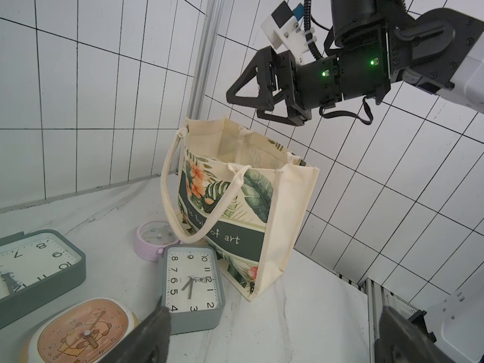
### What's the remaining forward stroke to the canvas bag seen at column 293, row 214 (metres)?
~0.296 m

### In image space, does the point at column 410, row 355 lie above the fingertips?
no

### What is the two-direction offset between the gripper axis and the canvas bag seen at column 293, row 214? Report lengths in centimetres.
right: 4.8 cm / down: 13.5 cm

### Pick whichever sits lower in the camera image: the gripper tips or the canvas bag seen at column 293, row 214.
the gripper tips

